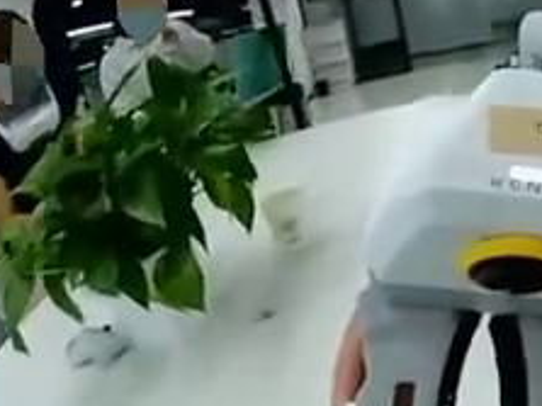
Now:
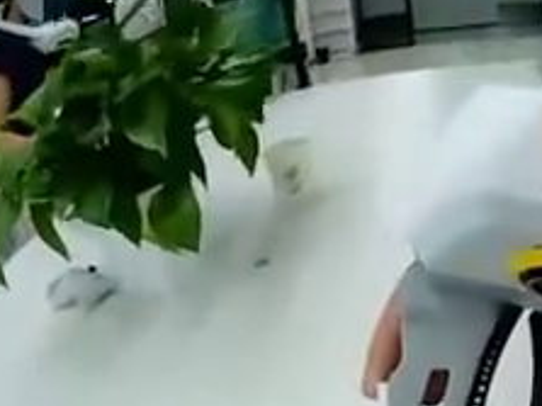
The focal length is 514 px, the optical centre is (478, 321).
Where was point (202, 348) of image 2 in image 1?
[214, 401]
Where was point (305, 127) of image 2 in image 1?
[300, 175]
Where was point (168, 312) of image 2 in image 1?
[180, 366]
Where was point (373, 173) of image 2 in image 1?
[368, 216]
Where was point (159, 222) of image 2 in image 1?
[164, 285]
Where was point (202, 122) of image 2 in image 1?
[197, 186]
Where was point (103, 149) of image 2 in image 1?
[105, 220]
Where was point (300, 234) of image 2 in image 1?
[300, 283]
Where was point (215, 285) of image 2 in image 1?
[222, 339]
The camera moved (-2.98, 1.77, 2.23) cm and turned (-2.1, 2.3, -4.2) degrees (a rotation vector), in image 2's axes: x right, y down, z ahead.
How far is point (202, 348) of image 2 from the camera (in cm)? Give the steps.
Same point in image 1: (214, 401)
Lens distortion: too large to triangulate
Depth ≈ 44.1 cm
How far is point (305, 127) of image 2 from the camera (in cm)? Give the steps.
Same point in image 1: (300, 175)
Lens distortion: too large to triangulate
Depth ≈ 106.9 cm
